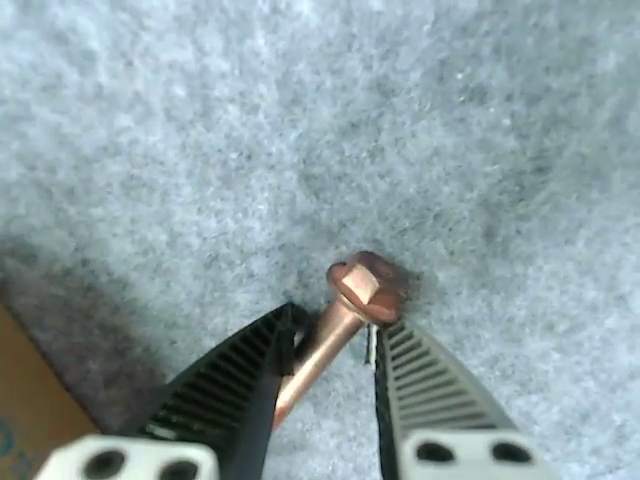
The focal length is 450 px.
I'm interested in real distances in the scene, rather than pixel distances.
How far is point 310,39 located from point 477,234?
63mm

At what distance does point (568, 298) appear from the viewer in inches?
5.09

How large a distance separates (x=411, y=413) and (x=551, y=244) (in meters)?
0.065

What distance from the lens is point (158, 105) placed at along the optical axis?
3.64 inches

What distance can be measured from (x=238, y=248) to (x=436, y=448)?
2.39 inches

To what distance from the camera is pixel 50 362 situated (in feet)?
0.378

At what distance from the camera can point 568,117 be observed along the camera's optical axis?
105mm

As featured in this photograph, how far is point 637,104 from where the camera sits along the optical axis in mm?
106

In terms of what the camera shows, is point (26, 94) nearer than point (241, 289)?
Yes

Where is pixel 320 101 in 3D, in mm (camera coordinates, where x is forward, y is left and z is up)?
(96, 0, 29)

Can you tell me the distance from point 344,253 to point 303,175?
0.023m

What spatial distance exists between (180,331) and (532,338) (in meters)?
0.101

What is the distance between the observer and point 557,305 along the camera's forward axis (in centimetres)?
13.0

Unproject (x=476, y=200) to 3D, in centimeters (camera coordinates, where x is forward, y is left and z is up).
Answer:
(11.2, -3.9, 1.0)

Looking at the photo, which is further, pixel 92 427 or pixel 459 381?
pixel 92 427

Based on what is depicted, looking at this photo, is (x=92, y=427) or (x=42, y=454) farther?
(x=92, y=427)

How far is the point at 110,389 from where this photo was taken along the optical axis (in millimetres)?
122

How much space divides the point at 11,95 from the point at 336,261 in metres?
0.077

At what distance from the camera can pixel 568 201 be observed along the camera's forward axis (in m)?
0.115

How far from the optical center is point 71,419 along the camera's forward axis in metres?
0.116

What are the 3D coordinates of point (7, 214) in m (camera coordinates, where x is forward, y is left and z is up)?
(0.098, 0.068, 0.005)
